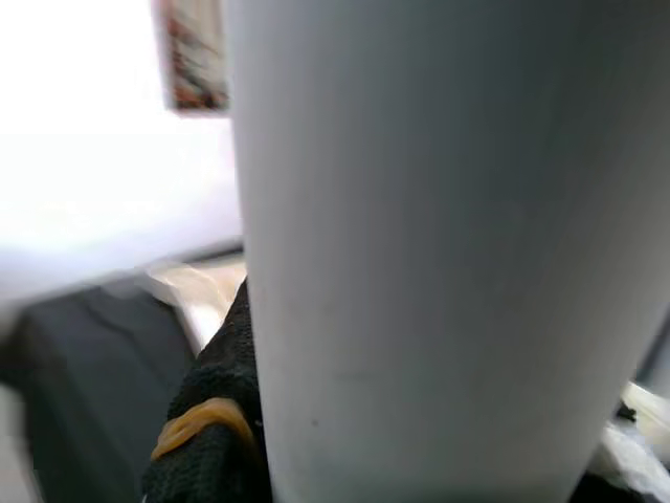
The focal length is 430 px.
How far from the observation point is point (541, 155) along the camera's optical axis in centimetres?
4.6

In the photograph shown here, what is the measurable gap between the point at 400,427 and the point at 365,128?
0.139 ft

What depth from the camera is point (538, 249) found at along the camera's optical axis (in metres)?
0.050

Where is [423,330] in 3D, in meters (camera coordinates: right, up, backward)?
(0.012, -0.011, -0.055)

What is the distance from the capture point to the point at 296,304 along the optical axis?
0.194ft

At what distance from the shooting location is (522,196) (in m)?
0.047

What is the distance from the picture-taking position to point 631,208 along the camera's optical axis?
0.049 meters

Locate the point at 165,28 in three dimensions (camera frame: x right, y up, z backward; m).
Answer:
(-0.339, 0.441, -0.849)

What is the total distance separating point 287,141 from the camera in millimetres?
52

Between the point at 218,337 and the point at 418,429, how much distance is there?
3.6 centimetres

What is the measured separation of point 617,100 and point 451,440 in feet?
0.160

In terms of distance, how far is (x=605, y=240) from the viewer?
50 millimetres

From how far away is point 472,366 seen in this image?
0.185 feet

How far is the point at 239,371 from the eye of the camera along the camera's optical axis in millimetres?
68

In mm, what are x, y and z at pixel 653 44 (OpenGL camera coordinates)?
(31, 20, -42)

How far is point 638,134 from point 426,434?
0.154 feet

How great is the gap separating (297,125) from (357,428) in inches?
1.72

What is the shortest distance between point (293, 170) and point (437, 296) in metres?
0.024
